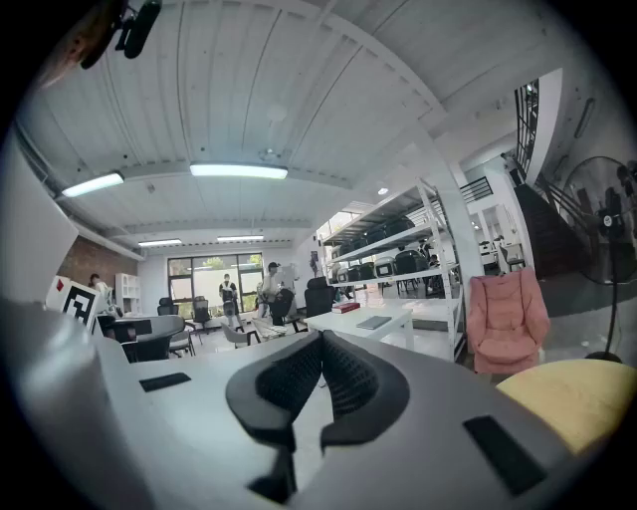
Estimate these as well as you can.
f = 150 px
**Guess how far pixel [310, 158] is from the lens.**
2.19 m.

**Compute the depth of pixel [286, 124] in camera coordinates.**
That's 1.48 m.

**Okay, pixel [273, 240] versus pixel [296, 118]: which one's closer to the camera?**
That's pixel [296, 118].

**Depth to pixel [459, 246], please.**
Close to 1.36 m.

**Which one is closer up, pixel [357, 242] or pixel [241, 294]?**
It looks like pixel [357, 242] is nearer.

